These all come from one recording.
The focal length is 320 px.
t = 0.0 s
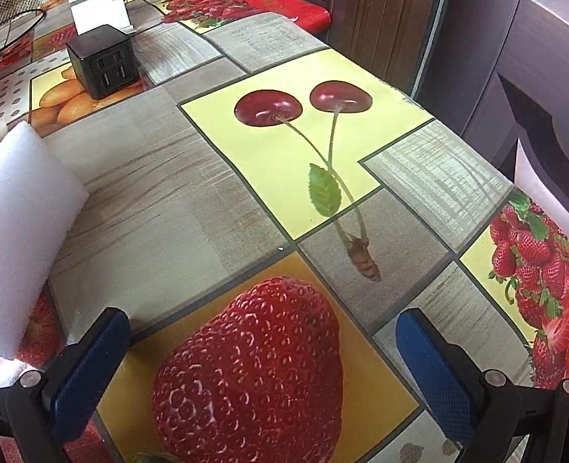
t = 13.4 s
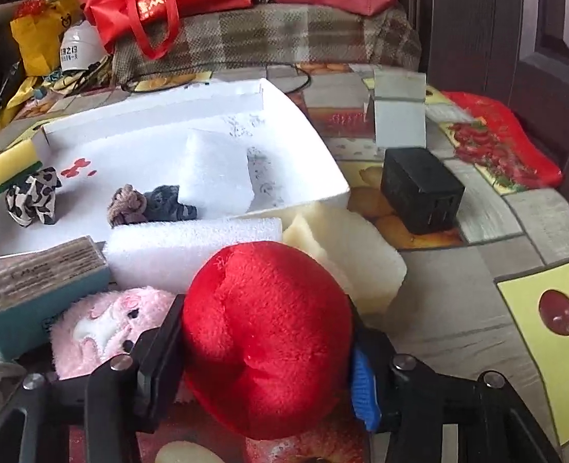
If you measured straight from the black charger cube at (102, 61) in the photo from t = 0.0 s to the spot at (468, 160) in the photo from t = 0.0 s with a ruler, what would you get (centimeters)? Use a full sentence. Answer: In the real scene, the black charger cube at (102, 61) in the photo from t = 0.0 s and the spot at (468, 160) in the photo from t = 0.0 s are separated by 23.5cm, point to point.
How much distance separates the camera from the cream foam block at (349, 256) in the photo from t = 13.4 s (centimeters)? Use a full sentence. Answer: Relative to the camera, the cream foam block at (349, 256) in the photo from t = 13.4 s sits at a depth of 13.8cm.
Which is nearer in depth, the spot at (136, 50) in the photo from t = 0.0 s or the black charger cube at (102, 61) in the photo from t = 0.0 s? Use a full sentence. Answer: Looking at the spot at (136, 50) in the photo from t = 0.0 s and the black charger cube at (102, 61) in the photo from t = 0.0 s, the camera sits closer to the black charger cube at (102, 61) in the photo from t = 0.0 s.
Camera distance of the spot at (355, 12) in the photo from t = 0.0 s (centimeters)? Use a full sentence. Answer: By my estimate, the spot at (355, 12) in the photo from t = 0.0 s is 29.6cm from the camera.
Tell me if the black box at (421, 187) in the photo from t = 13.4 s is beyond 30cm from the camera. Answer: no
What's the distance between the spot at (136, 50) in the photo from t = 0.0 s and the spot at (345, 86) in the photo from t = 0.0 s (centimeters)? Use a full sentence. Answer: The straight-line distance between the spot at (136, 50) in the photo from t = 0.0 s and the spot at (345, 86) in the photo from t = 0.0 s is 18.4cm.
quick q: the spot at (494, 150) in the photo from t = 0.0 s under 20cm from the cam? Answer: no
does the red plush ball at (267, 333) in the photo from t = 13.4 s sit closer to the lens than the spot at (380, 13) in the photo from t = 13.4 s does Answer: yes
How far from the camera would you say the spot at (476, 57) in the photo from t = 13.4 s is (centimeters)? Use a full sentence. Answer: Measured from the camera, the spot at (476, 57) in the photo from t = 13.4 s is 56.8cm away.
